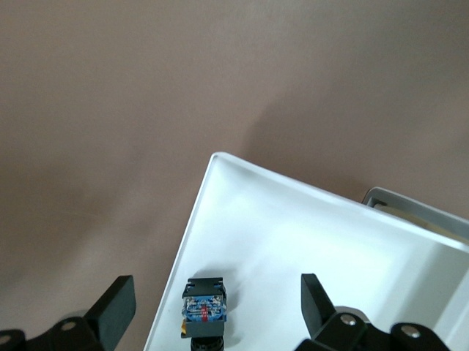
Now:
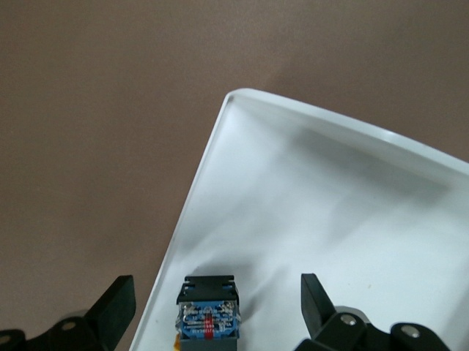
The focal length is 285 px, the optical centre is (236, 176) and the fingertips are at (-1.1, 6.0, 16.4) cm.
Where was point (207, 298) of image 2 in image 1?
[203, 294]
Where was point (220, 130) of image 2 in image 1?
[209, 176]
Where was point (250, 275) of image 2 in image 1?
[234, 276]
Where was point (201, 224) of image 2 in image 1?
[199, 242]
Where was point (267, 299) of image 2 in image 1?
[247, 293]
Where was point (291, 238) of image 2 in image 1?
[262, 250]
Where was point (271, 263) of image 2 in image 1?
[249, 268]
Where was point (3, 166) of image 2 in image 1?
[48, 195]
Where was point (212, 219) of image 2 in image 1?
[206, 239]
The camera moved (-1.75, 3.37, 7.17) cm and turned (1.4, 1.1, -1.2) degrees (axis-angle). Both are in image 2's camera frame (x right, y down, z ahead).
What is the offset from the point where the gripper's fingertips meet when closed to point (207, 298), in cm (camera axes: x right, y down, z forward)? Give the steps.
Same point in image 1: (203, 294)
Lens distortion: small
With the camera's turn undone = (203, 294) rotated by (-1.4, -1.1, 1.2) degrees = (194, 302)
Disparity in x = 194 - 207 = -13 px
Pixels from centre = 194 - 236 = -42 px
Depth = (focal length * move right - pixels from centre * move ahead) / disparity = (285 * (-1.75) - (-42) * 7.17) / (-13) = (-498.75 - (-301.14)) / (-13) = -197.61 / (-13) = 15.2 cm
Right of the camera = (x - centre x) * depth / focal length = (207 - 236) * 15.2 / 285 = -1.5 cm
Down from the camera = (y - centre y) * depth / focal length = (298 - 176) * 15.2 / 285 = 6.5 cm
Offset = (right, down, depth) - fingertips = (-1.5, 6.5, 15.2) - (-1.1, 6.0, 16.4) = (-0.4, 0.5, -1.2) cm
Would the fingertips close on that exact spot? yes
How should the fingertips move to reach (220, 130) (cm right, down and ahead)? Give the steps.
Same point in image 1: (209, 176)
Lens distortion: small
With the camera's turn undone = (209, 176) rotated by (-1.4, -1.1, 1.2) degrees = (203, 182)
Disparity in y = 182 - 130 = 52 px
Pixels from centre = 182 - 176 = 6 px
Depth = (focal length * move down - pixels from centre * move ahead) / disparity = (285 * 3.37 - 6 * 7.17) / 52 = (960.45 - 43.02) / 52 = 917.43 / 52 = 17.6 cm
Right of the camera = (x - centre x) * depth / focal length = (220 - 236) * 17.6 / 285 = -1.0 cm
Down from the camera = (y - centre y) * depth / focal length = (130 - 176) * 17.6 / 285 = -2.8 cm
Offset = (right, down, depth) - fingertips = (-1.0, -2.8, 17.6) - (-1.1, 6.0, 16.4) = (0.1, -8.8, 1.2) cm
Would the fingertips close on that exact spot? no
